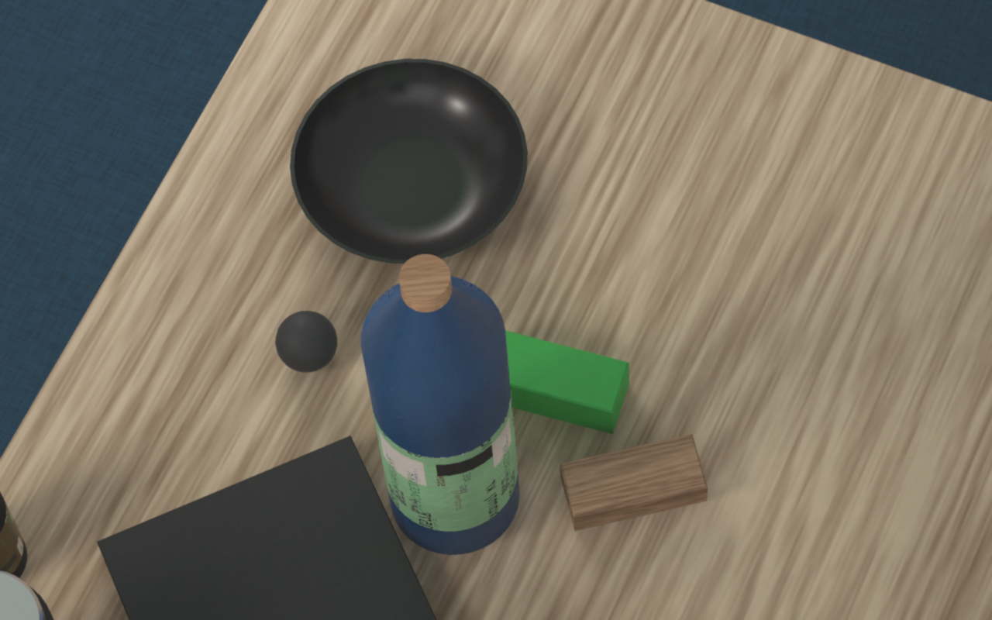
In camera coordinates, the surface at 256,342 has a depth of 2.02 m.
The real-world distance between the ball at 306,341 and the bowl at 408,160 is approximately 0.18 m.
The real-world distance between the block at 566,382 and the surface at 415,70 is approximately 0.28 m.
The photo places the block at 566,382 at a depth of 1.96 m.
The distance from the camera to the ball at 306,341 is 1.97 m.
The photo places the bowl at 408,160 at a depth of 2.08 m.
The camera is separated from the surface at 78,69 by 2.94 m.
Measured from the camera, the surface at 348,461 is 1.95 m away.
